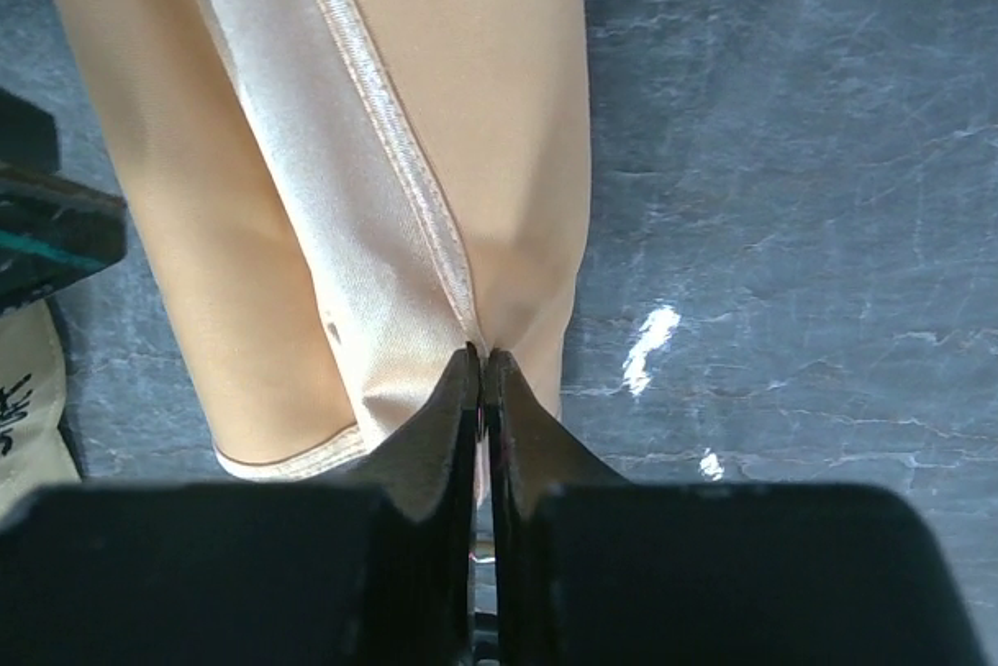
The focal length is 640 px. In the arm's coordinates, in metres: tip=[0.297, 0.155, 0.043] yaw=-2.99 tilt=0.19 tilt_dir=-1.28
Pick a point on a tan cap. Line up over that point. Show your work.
Tan cap: pixel (20, 453)
Spot straight below the gripper: (487, 274)
Gap right in the image ≈ -0.148 m
Gap up in the image ≈ -0.060 m
Image right, in the arm's axes = (cos(yaw), sin(yaw)) = (cos(-2.99), sin(-2.99)) = (-0.989, -0.151)
Image up, in the arm's axes = (-sin(yaw), cos(yaw)) = (0.151, -0.989)
Move = gap right × image right + gap up × image up = -0.148 × (-0.989, -0.151) + (-0.060) × (0.151, -0.989) = (0.137, 0.082) m
Target = tip + move = (0.297, 0.155) + (0.137, 0.082) = (0.434, 0.237) m
Distance to move = √(0.137² + 0.082²) = 0.160 m
Lined up before the move (within 0.02 m)? 0.160 ≥ 0.02, so no
